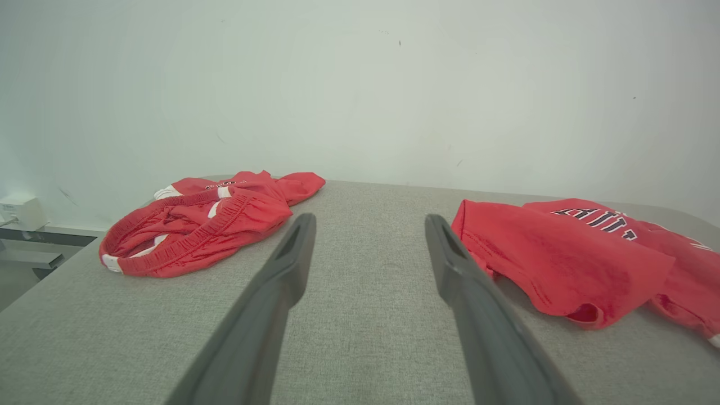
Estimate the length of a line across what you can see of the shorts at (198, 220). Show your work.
Actual size ~ 26.3 cm
Edges: (106, 267), (292, 174)
Apparent size = sqrt((292 - 106)**2 + (267 - 174)**2) = 208 px
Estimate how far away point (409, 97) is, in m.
0.616
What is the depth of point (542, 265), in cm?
27.0
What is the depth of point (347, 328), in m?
0.231
